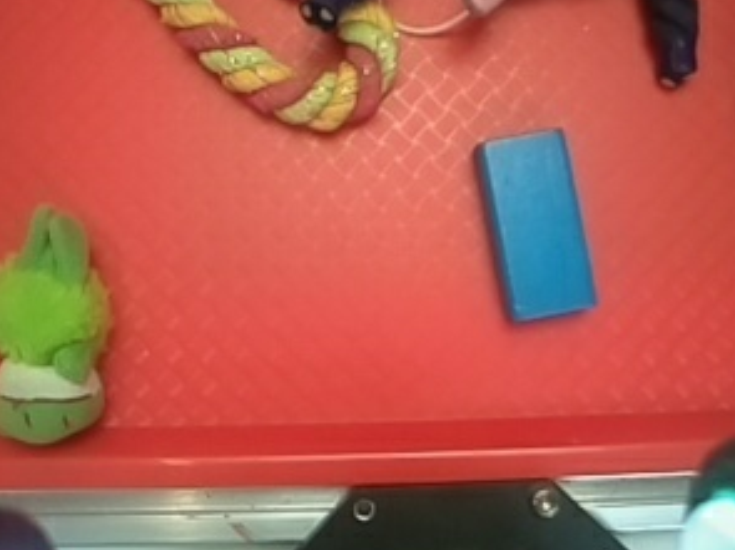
How far away from the viewer does the spot at pixel [100, 444] sit, in centimeters?
27.9 cm

Where along the depth axis is the green plush turtle at pixel [43, 329], counting from the camera, in centimeters?
26.8 cm

What depth does the camera see the spot at pixel [659, 464] at, in centimeters?
27.2 cm

The blue block at pixel [536, 225] — depth, in centimeters?
27.8 cm

Let me know the depth of the spot at pixel [252, 399]. In centimeters, please.
28.6 cm

Find the distance between the spot at pixel [569, 349] and the camera. In centimeters, please.
28.6 cm

How far does the spot at pixel [305, 299] lie from the point of view of this shot, in centimeters?
28.7 cm

Quick one: depth of the spot at pixel [21, 491], in centimeters?
28.7 cm

